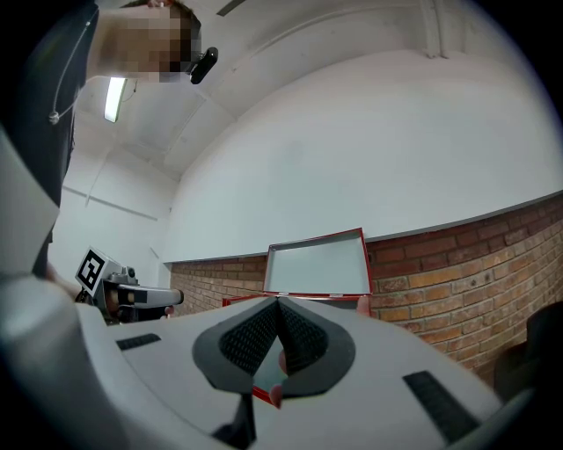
Where along the depth axis is point [281, 235], counting from the camera? Reply in plain English. Roughly 0.564 m.
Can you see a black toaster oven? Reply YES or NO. NO
I need to know which is nearer the camera, point [241, 185] or point [173, 264]. Reply in plain English. It looks like point [241, 185] is nearer.
